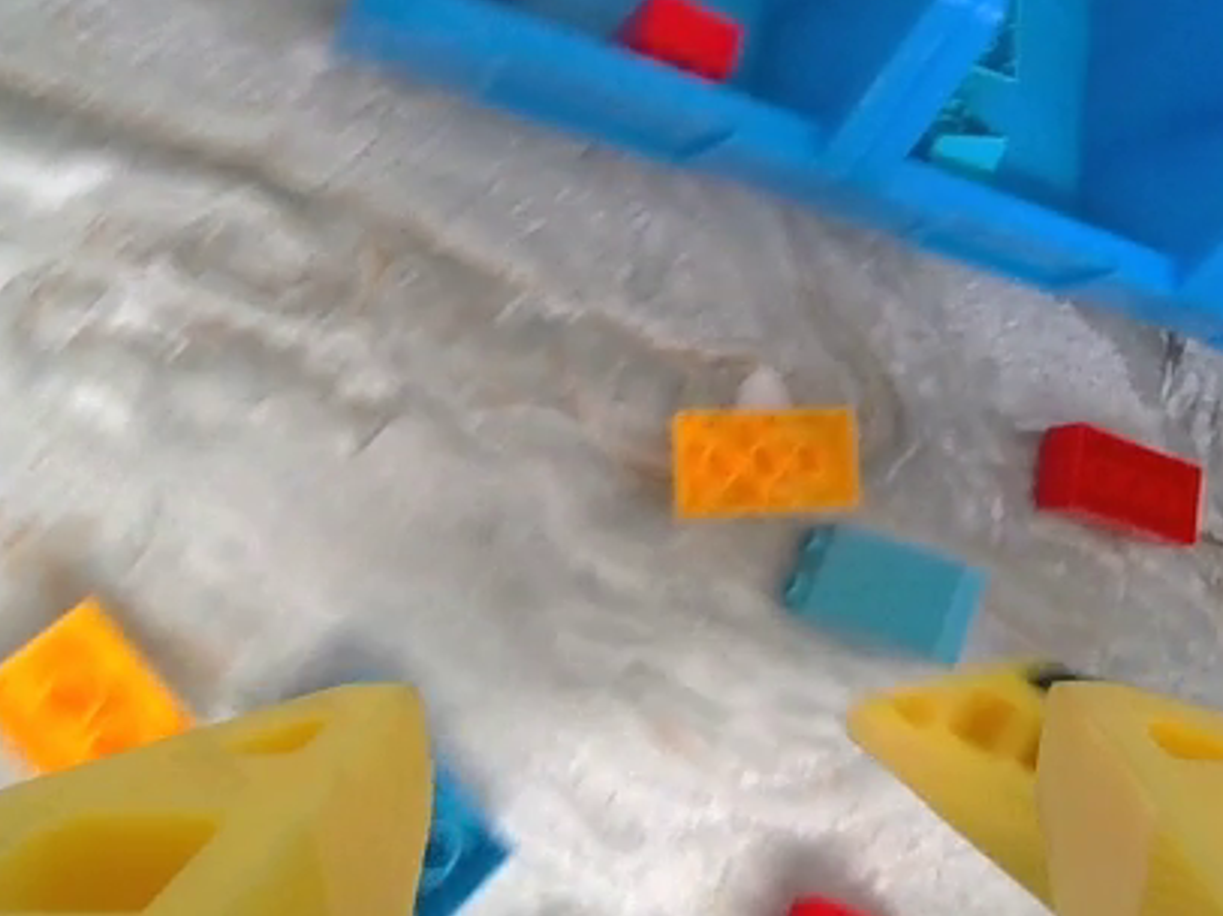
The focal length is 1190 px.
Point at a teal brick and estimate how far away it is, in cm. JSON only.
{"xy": [884, 592], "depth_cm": 37.0}
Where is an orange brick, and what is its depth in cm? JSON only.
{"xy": [763, 459], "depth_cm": 37.6}
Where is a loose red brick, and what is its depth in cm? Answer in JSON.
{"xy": [1119, 480], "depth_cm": 43.7}
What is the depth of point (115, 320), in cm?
31.4
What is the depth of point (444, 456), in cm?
34.7
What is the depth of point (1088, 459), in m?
0.43
